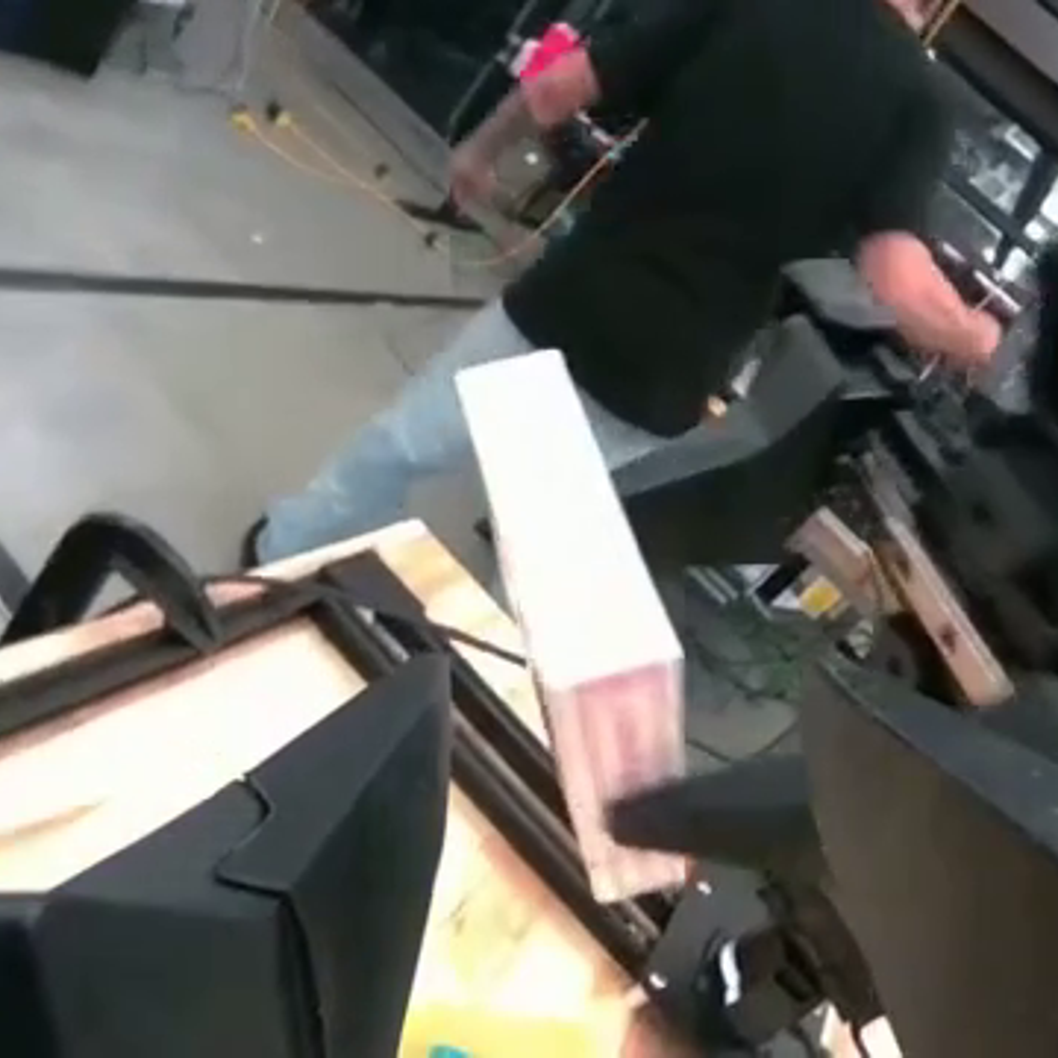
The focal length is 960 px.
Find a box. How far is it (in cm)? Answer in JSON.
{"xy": [574, 621], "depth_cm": 14.2}
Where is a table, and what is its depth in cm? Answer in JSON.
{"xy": [221, 747], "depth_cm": 50.4}
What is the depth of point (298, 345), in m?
2.907
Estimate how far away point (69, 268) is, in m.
2.388
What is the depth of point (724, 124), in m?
1.136
